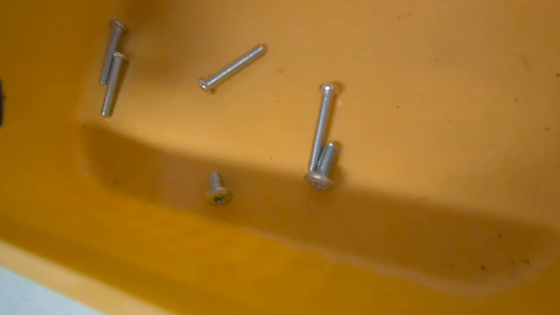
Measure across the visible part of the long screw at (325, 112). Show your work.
True size ≈ 2.7 cm
Edges: (319, 155), (330, 83)
Size in pixels = √((330 - 319)² + (155 - 83)²) = 73 px
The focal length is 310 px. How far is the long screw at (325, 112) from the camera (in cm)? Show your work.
Distance = focal length × true size / size in pixels = 310 × 2.7 / 73 = 11.5 cm
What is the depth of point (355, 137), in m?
0.118
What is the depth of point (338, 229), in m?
0.114
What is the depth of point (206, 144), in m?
0.138
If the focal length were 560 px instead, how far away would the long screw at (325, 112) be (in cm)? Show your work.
Distance = focal length × true size / size in pixels = 560 × 2.7 / 73 = 20.7 cm
